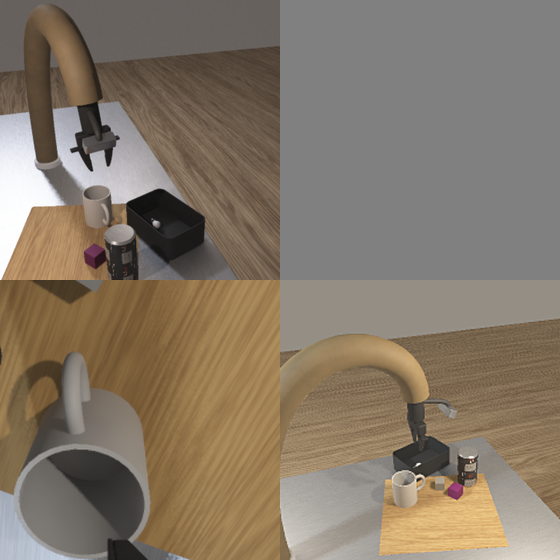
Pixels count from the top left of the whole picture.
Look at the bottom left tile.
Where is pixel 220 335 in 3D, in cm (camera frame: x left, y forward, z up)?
(-5.1, 29.0, 5.4)

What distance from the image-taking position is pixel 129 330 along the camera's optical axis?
0.29m

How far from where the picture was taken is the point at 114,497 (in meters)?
0.29

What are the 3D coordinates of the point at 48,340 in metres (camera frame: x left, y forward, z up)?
(0.061, 0.286, 0.052)

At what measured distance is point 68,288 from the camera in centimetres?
27.3

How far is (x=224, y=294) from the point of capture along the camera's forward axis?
28.0cm

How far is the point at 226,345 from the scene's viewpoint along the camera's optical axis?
0.29m

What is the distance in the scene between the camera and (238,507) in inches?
13.48

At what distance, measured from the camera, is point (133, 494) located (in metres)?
0.28

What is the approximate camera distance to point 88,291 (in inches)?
10.81

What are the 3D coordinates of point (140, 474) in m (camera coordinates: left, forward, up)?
(0.000, 0.228, -0.028)

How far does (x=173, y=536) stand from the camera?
351mm
